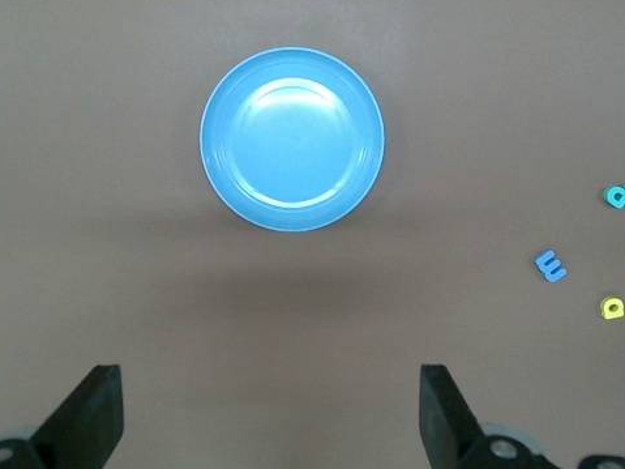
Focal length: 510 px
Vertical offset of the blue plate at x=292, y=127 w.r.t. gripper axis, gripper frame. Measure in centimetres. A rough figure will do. Move 9 centimetres up.
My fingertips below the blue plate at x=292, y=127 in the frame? Yes.
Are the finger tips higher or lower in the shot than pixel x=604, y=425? The finger tips are higher in the shot.
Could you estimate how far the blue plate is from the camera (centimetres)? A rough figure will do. The blue plate sits about 56 centimetres away.
